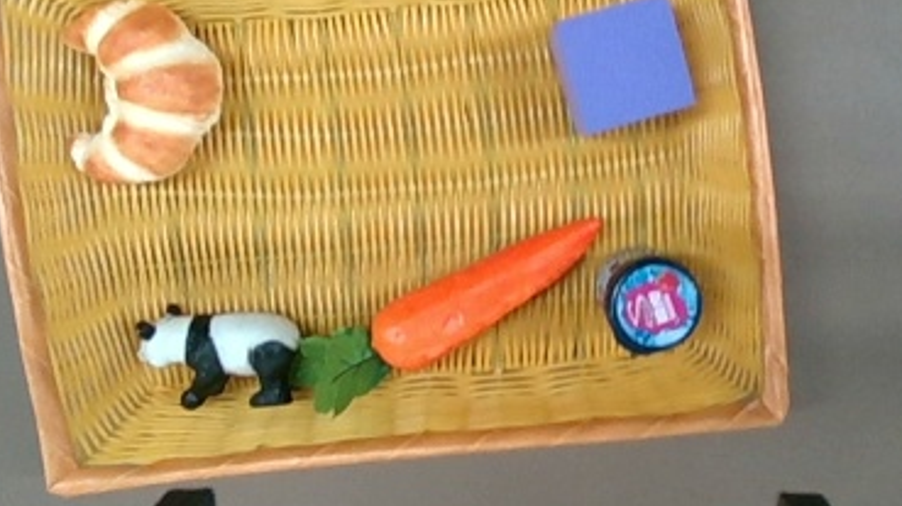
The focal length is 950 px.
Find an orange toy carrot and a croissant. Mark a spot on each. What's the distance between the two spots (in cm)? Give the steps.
Orange toy carrot: at (446, 314), depth ≈ 52.3 cm
Croissant: at (160, 69), depth ≈ 49.5 cm
Gap in the image plane ≈ 19.7 cm
Depth gap = 52.3 - 49.5 = 2.8 cm
Total distance = √(gap in the image plane² + depth gap²) = √(19.7² + 2.8²) = 19.9 cm
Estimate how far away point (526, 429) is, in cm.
50.5
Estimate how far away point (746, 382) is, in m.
0.52
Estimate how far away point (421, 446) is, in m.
0.50
